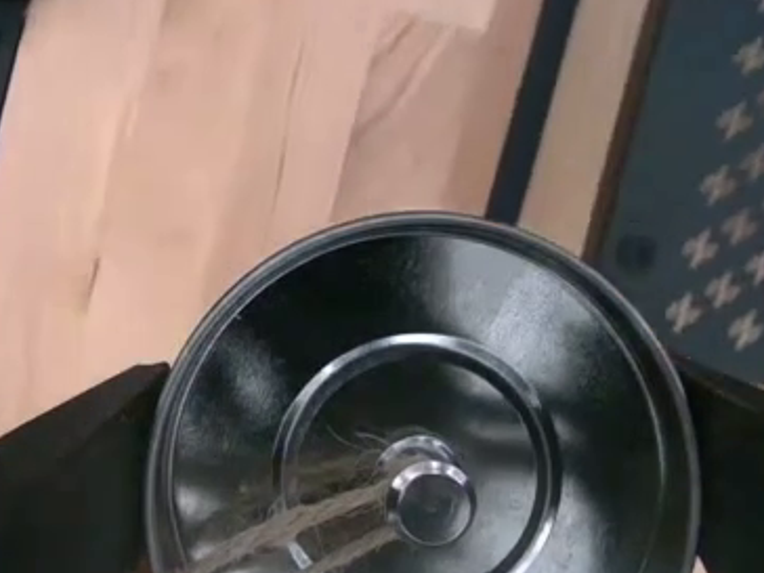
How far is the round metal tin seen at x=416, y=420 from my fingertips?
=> Around 1.3 cm.
